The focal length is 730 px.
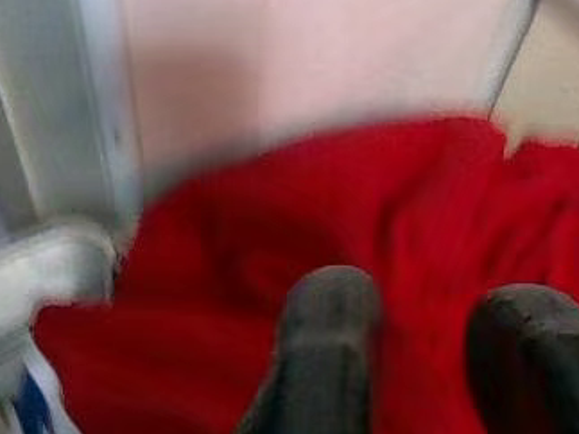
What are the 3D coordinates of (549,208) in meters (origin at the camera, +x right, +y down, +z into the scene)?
(0.104, -0.003, 0.279)

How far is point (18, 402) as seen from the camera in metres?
0.18

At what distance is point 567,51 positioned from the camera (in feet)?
1.08

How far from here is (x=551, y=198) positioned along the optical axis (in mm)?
282

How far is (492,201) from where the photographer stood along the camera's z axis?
0.27 m

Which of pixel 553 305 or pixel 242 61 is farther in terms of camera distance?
pixel 242 61

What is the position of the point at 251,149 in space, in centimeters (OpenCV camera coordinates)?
(-1.6, -3.0, 32.6)

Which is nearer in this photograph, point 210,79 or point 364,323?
point 364,323

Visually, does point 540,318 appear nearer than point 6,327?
Yes

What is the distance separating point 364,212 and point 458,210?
3.4 centimetres

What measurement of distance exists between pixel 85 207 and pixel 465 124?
0.566ft

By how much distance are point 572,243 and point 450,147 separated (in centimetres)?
6.3

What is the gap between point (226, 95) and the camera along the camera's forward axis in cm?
29.2

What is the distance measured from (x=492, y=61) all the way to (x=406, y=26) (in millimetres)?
80

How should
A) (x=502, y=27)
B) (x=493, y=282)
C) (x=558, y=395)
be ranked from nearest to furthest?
(x=558, y=395) → (x=493, y=282) → (x=502, y=27)

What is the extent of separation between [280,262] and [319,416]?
0.18m

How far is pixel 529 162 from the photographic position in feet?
0.99

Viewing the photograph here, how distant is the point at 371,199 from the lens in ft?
0.89

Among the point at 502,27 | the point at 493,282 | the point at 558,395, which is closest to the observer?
the point at 558,395

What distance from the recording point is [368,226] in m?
0.26

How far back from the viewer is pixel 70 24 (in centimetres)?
23.4

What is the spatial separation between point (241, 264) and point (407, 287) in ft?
0.19

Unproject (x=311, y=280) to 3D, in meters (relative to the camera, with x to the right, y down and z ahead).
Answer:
(0.003, 0.008, 0.093)
